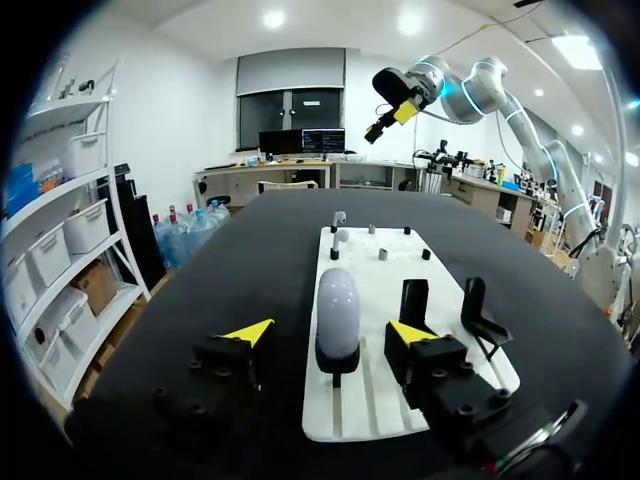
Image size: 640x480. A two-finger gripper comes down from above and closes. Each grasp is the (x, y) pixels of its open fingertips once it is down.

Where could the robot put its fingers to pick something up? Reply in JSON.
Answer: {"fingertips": [[299, 328], [375, 331]]}

